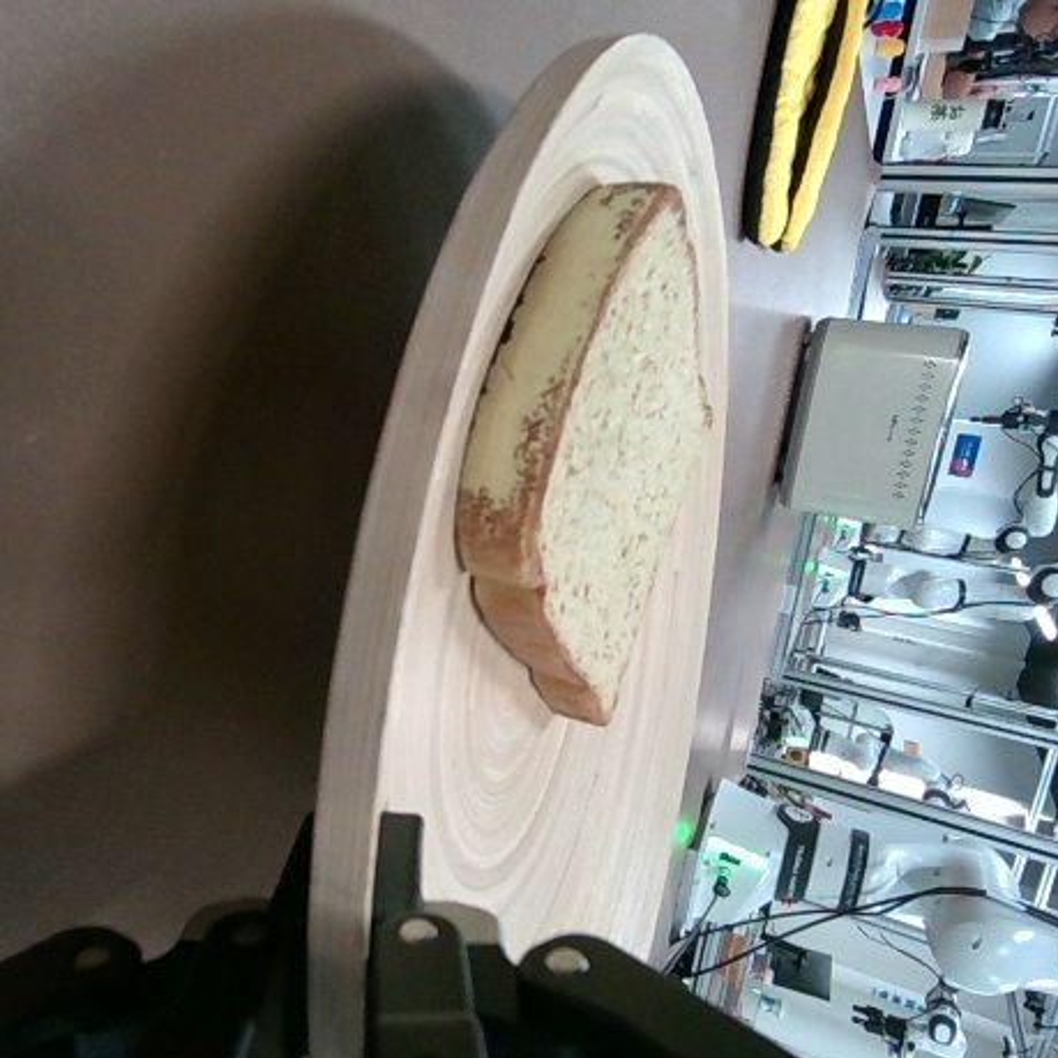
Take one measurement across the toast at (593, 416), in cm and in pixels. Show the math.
Actual size ≈ 11.0 cm
Opposite edges: (510, 654), (674, 187)
Size in the image = sqrt((674 - 510)^2 + (654 - 187)^2) = 495 px
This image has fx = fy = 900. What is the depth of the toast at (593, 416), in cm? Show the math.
Distance = focal length * actual size / size in the image = 900 * 11.0 / 495 = 20.0 cm
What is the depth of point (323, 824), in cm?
11.5
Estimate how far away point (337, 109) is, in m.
0.182
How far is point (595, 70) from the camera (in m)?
0.156
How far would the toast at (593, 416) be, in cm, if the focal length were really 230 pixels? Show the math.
Distance = focal length * actual size / size in the image = 230 * 11.0 / 495 = 5.1 cm
